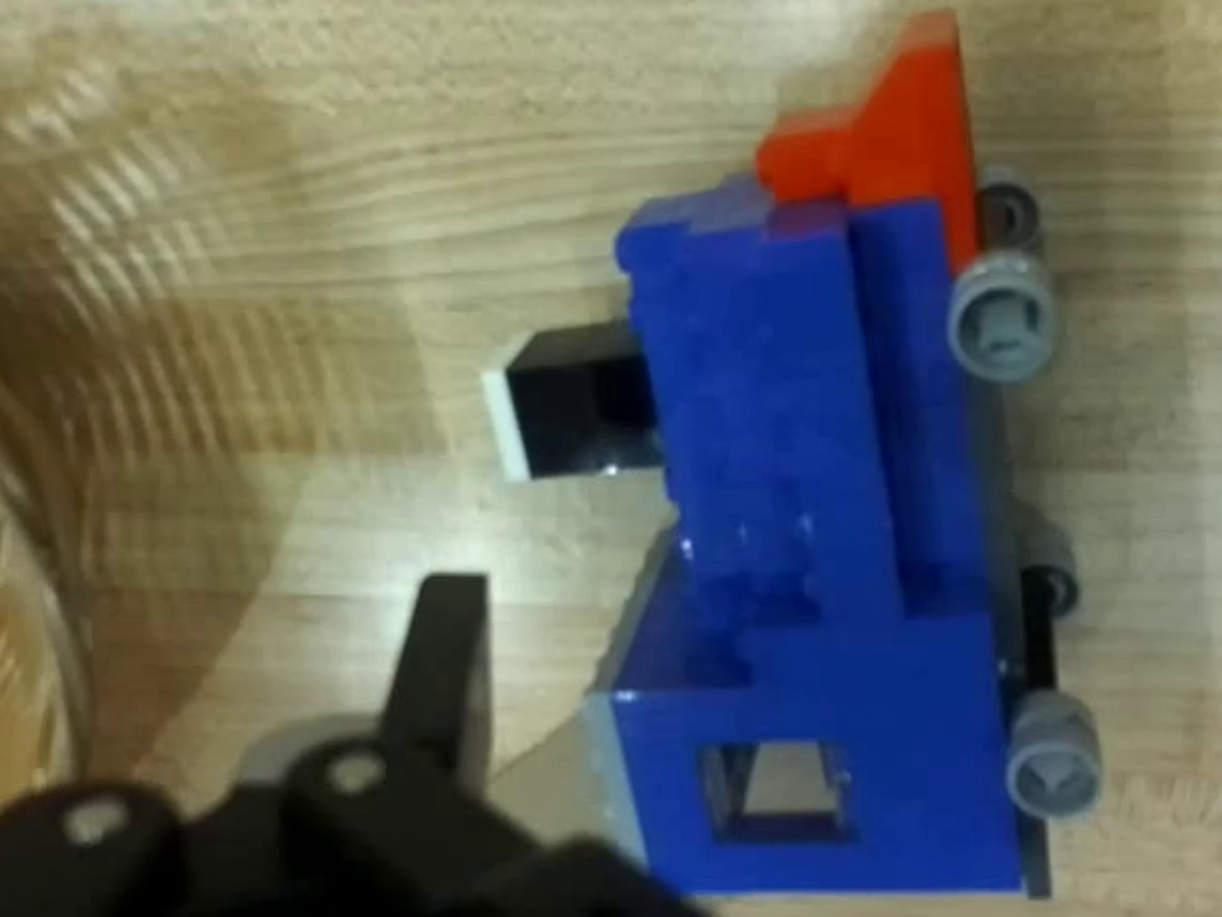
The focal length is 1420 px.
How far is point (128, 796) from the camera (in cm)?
10.8
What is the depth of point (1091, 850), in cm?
23.6
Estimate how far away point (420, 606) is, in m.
0.142
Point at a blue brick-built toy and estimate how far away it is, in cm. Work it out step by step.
Pixel: (845, 741)
Edge pixels: (782, 124), (856, 888)
Span in the image = √((856 − 782)² + (888 − 124)²) = 768 px
Actual span ≈ 9.6 cm
Depth = focal length × actual span ÷ span in the image = 1420 × 9.6 ÷ 768 = 17.8 cm
